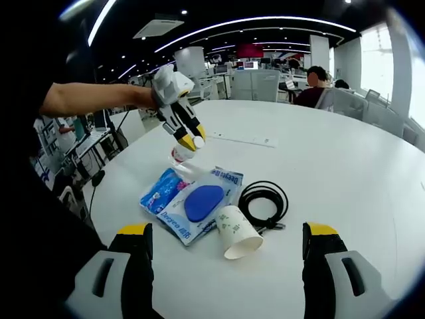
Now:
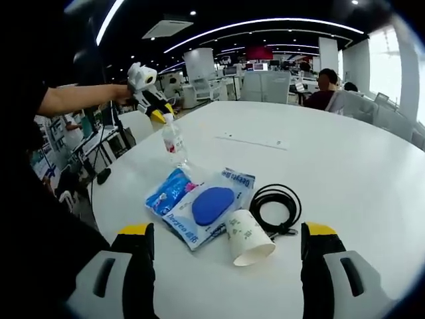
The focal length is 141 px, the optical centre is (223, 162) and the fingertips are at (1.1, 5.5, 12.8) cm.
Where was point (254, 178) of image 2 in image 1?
[242, 176]
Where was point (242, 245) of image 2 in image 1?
[230, 239]
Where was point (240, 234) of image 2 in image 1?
[229, 228]
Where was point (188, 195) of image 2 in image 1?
[181, 194]
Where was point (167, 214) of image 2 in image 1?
[161, 212]
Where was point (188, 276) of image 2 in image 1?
[183, 270]
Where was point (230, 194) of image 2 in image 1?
[219, 191]
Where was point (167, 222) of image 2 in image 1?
[161, 219]
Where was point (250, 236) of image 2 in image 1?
[238, 230]
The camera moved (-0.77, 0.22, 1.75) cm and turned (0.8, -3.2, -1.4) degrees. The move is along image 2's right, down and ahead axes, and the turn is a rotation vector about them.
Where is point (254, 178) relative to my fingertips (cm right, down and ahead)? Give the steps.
In image 1: (242, 176)
Lens distortion: small
Corrected for the turn = (242, 176) rotated by (-0.8, 3.2, 1.4) degrees = (250, 179)
Disparity in x = 250 - 254 = -4 px, too small to triangulate
Estimated depth ≈ 33.4 cm
Right of the camera = (x - centre x) × depth / focal length = (254 - 223) × 33.4 / 141 = 7.3 cm
Down from the camera = (y - centre y) × depth / focal length = (178 - 162) × 33.4 / 141 = 3.8 cm
Offset = (right, down, depth) - fingertips = (7.3, 3.8, 33.4) - (1.1, 5.5, 12.8) = (6.2, -1.7, 20.6) cm
Between the fingers? no
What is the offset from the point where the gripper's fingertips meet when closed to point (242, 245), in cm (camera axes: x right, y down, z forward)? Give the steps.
In image 1: (230, 239)
Lens distortion: too large to triangulate
Estimated depth ≈ 17.8 cm
Right of the camera ≈ 2.7 cm
Down from the camera ≈ 12.0 cm
Offset = (right, down, depth) - fingertips = (2.7, 12.0, 17.8) - (1.1, 5.5, 12.8) = (1.6, 6.5, 5.0) cm
Between the fingers? no
